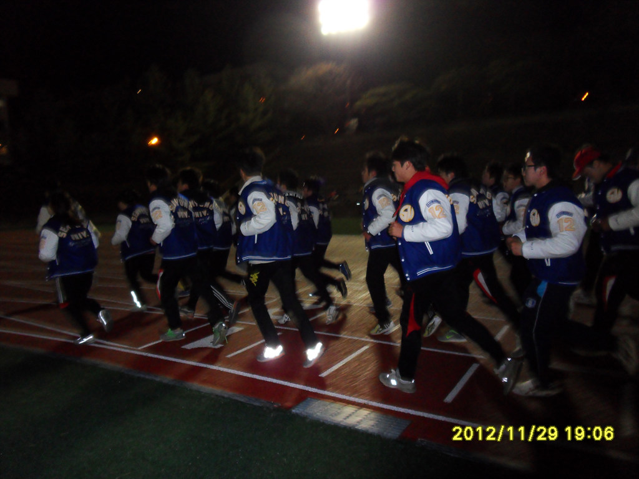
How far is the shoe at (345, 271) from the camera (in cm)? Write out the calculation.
Edges: (341, 262), (349, 280)
Physical size across the view: about 24.6 cm
Size in pixels = sqrt((349 - 341)^2 + (280 - 262)^2) = 20 px
Focal length: about 440 px
Distance = focal length * physical size / size in pixels = 440 * 24.6 / 20 = 541.2 cm
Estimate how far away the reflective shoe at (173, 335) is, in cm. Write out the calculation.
Edges: (160, 335), (184, 334)
Physical size across the view: about 24.2 cm
Size in pixels = sqrt((184 - 160)^2 + (335 - 334)^2) = 24 px
Distance = focal length * physical size / size in pixels = 440 * 24.2 / 24 = 443.7 cm
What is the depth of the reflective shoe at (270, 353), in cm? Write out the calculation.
Edges: (258, 356), (283, 354)
Physical size across the view: about 21.0 cm
Size in pixels = sqrt((283 - 258)^2 + (356 - 354)^2) = 25 px
Distance = focal length * physical size / size in pixels = 440 * 21.0 / 25 = 369.6 cm
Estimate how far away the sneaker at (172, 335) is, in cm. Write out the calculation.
Edges: (160, 336), (184, 334)
Physical size across the view: about 24.7 cm
Size in pixels = sqrt((184 - 160)^2 + (336 - 334)^2) = 24 px
Distance = focal length * physical size / size in pixels = 440 * 24.7 / 24 = 452.8 cm
